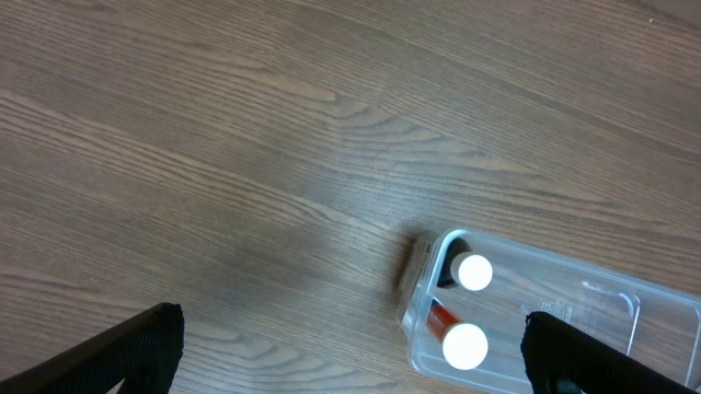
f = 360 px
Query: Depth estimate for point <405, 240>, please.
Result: 15.9 inches
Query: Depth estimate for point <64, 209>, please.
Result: 14.2 inches
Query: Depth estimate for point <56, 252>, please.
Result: 14.2 inches
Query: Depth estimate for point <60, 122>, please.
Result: 14.3 inches
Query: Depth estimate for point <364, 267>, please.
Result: 15.6 inches
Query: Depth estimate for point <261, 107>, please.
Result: 15.3 inches
